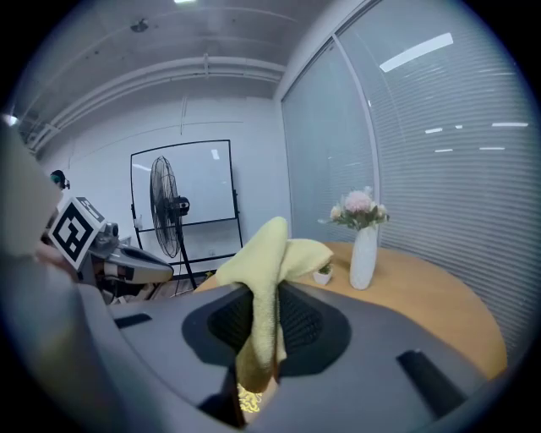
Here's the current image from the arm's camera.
> At what distance from the camera does point <266, 245> appear?
A: 11cm
B: 5cm
C: 3cm
D: 1cm
A
> Which is farther away in this picture, point <236, 200> or the cloth at <269, 263>?
A: the cloth at <269, 263>
B: point <236, 200>
B
> Please report the distance between the lens and point <310, 150>.
A: 162cm
B: 338cm
C: 234cm
D: 112cm
D
